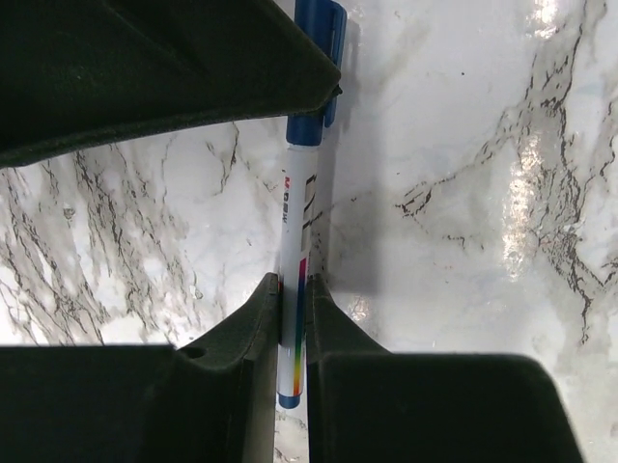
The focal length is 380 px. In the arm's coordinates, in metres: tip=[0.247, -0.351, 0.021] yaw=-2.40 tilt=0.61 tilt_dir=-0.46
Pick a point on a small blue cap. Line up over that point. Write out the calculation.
Small blue cap: pixel (288, 402)
Where the gripper would land: (299, 278)
Error right in the image ≈ 0.000 m
Error up in the image ≈ -0.046 m
Image right, in the arm's axes = (cos(yaw), sin(yaw)) = (cos(-2.40), sin(-2.40)) = (-0.737, -0.675)
Image up, in the arm's axes = (-sin(yaw), cos(yaw)) = (0.675, -0.737)
Move = error right × image right + error up × image up = 0.000 × (-0.737, -0.675) + (-0.046) × (0.675, -0.737) = (-0.031, 0.034) m
Target = tip + move = (0.247, -0.351) + (-0.031, 0.034) = (0.216, -0.317) m
Distance to move = √((-0.031)² + 0.034²) = 0.046 m
Lined up before moving (within 0.02 m)? 0.046 ≥ 0.02, so no
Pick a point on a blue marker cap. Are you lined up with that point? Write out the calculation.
Blue marker cap: pixel (321, 18)
Where the gripper would land: (299, 278)
Error right in the image ≈ 0.014 m
Error up in the image ≈ 0.089 m
Image right, in the arm's axes = (cos(yaw), sin(yaw)) = (cos(-2.40), sin(-2.40)) = (-0.737, -0.675)
Image up, in the arm's axes = (-sin(yaw), cos(yaw)) = (0.675, -0.737)
Move = error right × image right + error up × image up = 0.014 × (-0.737, -0.675) + 0.089 × (0.675, -0.737) = (0.050, -0.075) m
Target = tip + move = (0.247, -0.351) + (0.050, -0.075) = (0.297, -0.426) m
Distance to move = √(0.050² + (-0.075)²) = 0.090 m
Lined up (within 0.02 m)? 0.090 ≥ 0.02, so no
